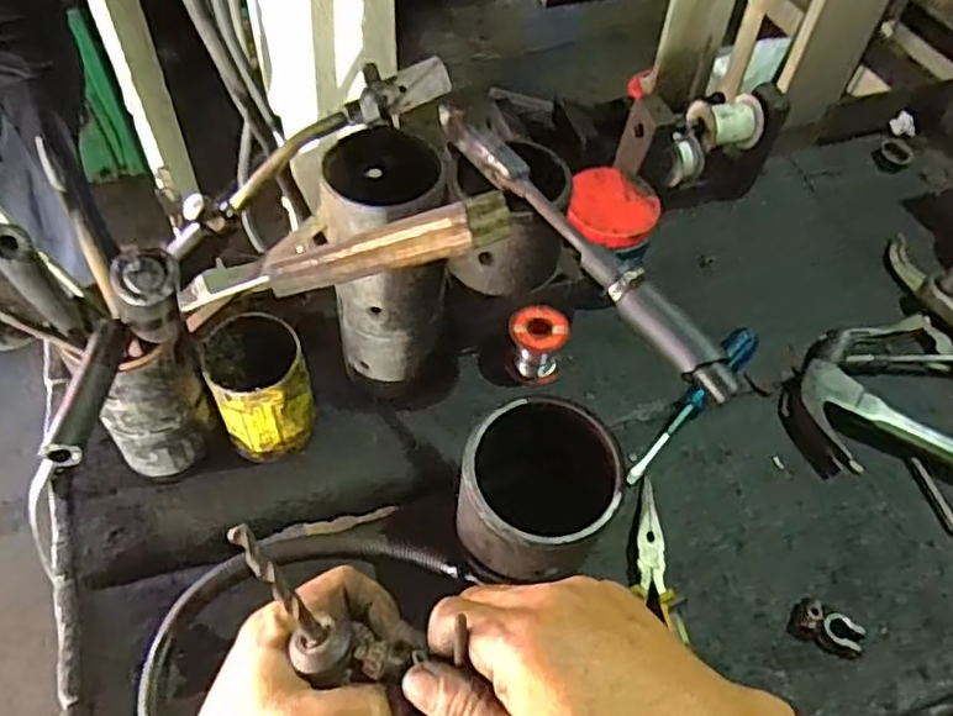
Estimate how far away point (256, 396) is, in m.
0.574
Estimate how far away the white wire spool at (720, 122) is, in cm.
76.2
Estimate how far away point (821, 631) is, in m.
0.572
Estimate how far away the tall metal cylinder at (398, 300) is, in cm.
61.1
